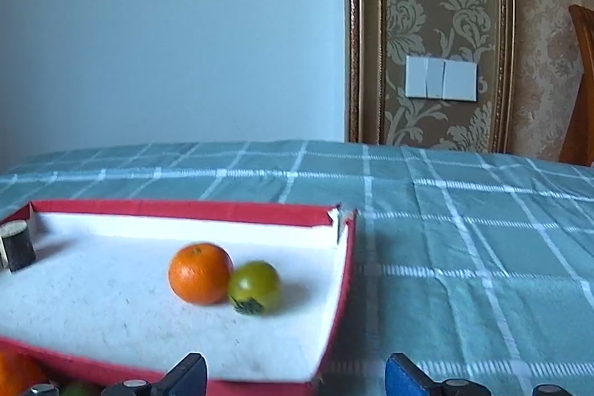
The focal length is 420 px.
**Question:** Is the green tomato's width bigger than 10 millimetres? Return a boolean.
**Answer:** True

**Question:** The bark-covered stub @ (14, 246) and the green tomato @ (253, 287): distance?
**Answer:** approx 219 millimetres

**Question:** Looking at this photo, what's the depth of the bark-covered stub?
**Answer:** Somewhere near 297 millimetres.

**Question:** Not the pixel distance, the real one: how far is the tangerine @ (200, 273) from the red tray @ (330, 336)?
**Answer:** I get 99 millimetres.

